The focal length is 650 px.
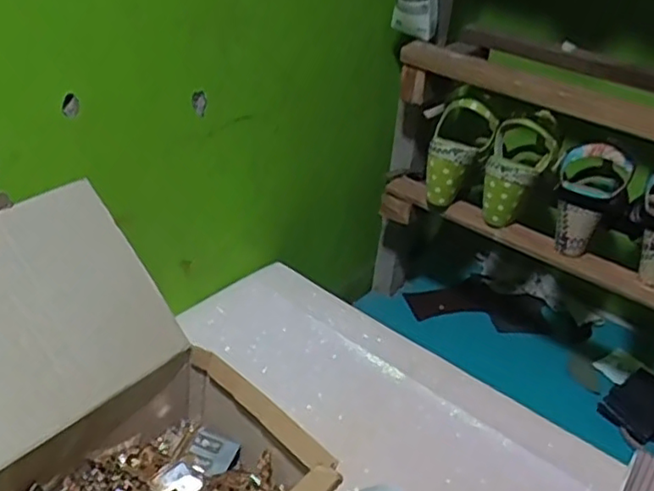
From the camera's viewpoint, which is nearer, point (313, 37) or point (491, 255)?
point (313, 37)

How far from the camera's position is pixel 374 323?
81.3 cm

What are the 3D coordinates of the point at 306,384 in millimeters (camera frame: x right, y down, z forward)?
(-23, 158, 733)

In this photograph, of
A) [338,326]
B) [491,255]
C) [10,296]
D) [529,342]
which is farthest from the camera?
[491,255]

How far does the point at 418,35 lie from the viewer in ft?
2.875

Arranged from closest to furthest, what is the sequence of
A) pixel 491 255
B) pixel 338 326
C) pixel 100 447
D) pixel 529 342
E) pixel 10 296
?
pixel 10 296 → pixel 100 447 → pixel 338 326 → pixel 529 342 → pixel 491 255

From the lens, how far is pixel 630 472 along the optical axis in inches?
25.69

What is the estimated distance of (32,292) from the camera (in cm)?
55.9

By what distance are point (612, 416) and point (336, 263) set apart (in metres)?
0.478

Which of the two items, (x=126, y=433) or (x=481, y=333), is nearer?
(x=126, y=433)

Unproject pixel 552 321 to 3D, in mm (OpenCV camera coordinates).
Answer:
(396, 133, 1137)

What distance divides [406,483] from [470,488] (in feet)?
0.214

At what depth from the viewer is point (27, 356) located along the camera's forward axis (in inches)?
21.31

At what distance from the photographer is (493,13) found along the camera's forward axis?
1.125m

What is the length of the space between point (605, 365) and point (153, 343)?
745 mm

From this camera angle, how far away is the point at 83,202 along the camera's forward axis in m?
0.603

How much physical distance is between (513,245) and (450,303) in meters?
0.283

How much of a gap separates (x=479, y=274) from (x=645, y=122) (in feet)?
1.864

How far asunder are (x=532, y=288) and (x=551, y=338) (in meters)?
0.118

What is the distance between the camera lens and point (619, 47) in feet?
2.917

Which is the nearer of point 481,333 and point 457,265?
point 481,333

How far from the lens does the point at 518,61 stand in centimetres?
91.7

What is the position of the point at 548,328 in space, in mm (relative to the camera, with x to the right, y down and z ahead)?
(385, 145, 1127)
